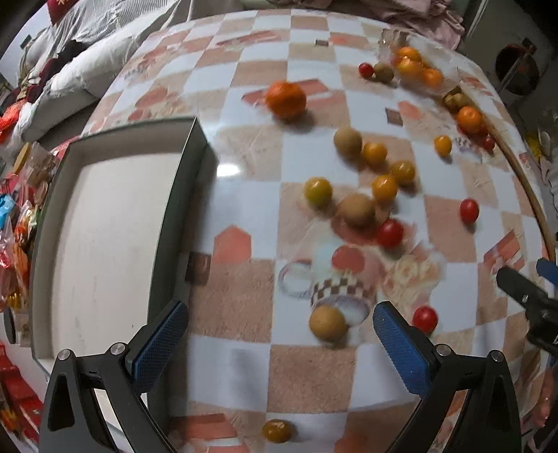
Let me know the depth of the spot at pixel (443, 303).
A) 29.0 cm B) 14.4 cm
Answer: B
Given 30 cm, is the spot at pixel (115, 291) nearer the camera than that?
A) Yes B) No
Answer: A
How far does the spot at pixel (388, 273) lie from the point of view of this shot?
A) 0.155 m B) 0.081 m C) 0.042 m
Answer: A
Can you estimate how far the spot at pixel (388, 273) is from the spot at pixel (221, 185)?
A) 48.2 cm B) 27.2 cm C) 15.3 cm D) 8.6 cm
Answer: C
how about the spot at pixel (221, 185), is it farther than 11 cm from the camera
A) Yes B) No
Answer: A
